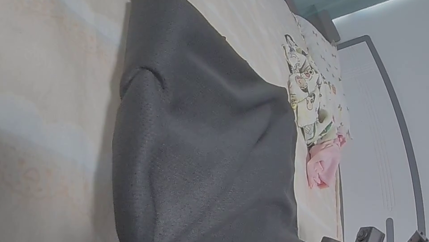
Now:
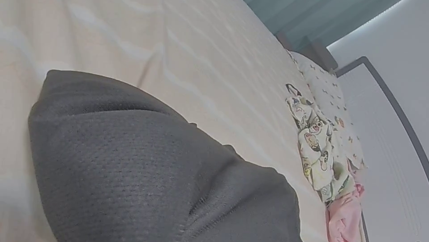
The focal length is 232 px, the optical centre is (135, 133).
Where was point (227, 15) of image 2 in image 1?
out of view
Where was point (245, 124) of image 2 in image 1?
[240, 37]
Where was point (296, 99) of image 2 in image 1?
[292, 48]
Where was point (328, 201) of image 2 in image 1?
[310, 143]
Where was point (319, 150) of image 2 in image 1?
[307, 91]
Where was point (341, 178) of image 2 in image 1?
[325, 122]
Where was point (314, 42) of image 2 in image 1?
[321, 13]
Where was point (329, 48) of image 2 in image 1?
[335, 21]
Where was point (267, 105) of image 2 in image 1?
[263, 37]
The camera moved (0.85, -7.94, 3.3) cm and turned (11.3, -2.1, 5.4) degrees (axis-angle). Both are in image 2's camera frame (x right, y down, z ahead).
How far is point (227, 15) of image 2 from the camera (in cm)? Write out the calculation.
Match in image 1: out of view, so can't triangulate
Depth by eye ≈ 52.9 cm
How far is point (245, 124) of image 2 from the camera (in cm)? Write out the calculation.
Match in image 1: (240, 37)
Lens distortion: too large to triangulate
Depth by eye ≈ 28.6 cm
